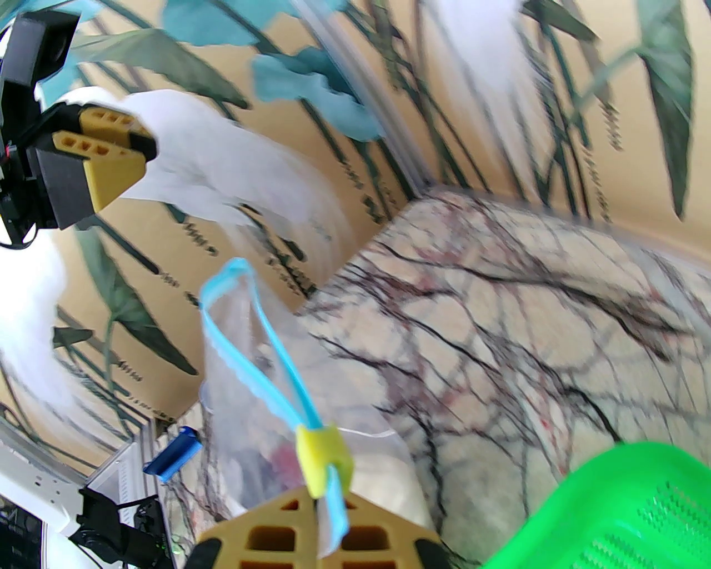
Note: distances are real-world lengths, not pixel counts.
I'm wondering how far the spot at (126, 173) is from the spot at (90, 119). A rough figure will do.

6 cm

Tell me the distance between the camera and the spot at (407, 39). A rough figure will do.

44 cm

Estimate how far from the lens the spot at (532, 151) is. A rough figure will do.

42 cm

